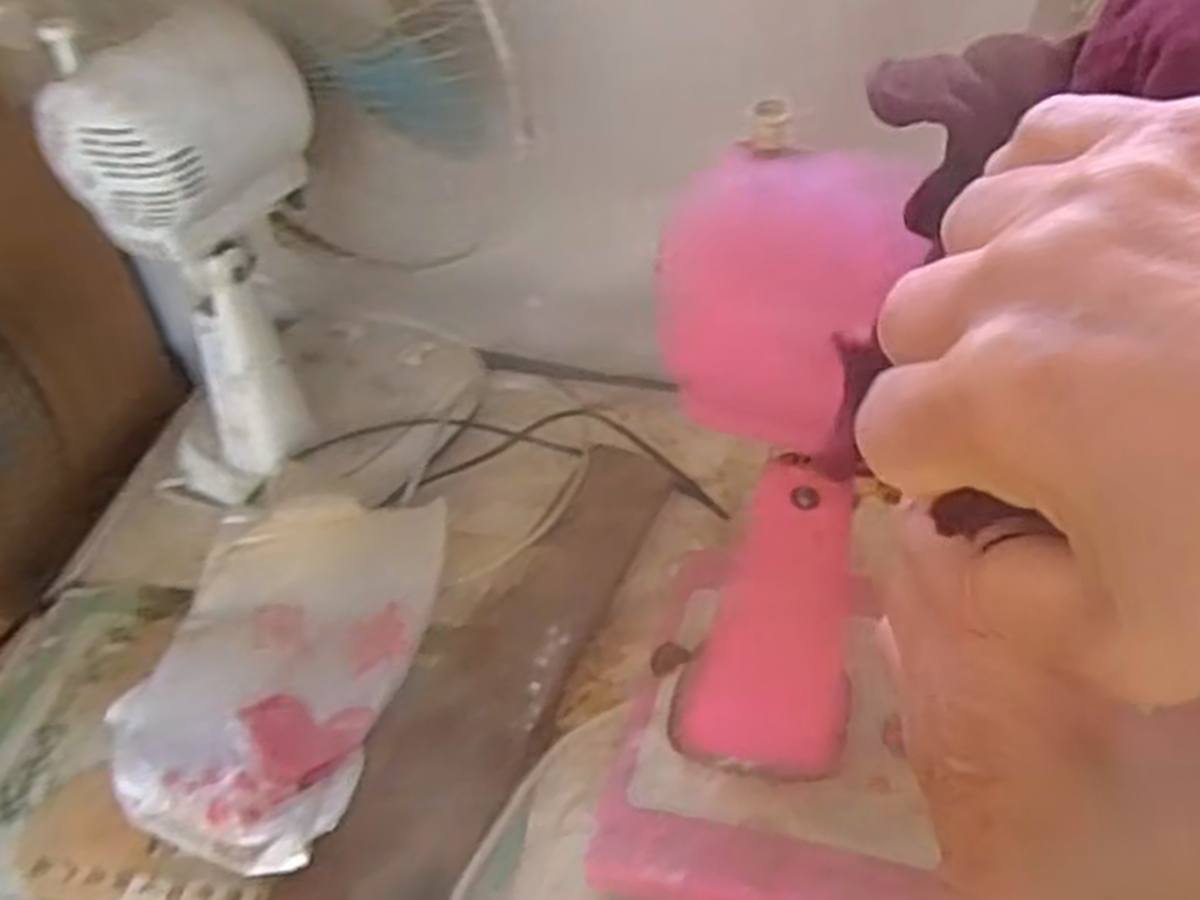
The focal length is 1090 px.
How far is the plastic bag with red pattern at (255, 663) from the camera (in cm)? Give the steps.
Edges: (346, 499), (184, 854)
True size ≈ 25.2 cm
Size in pixels = √((346 − 184)² + (854 − 499)²) = 390 px
Depth = focal length × true size / size in pixels = 1090 × 25.2 / 390 = 70.4 cm
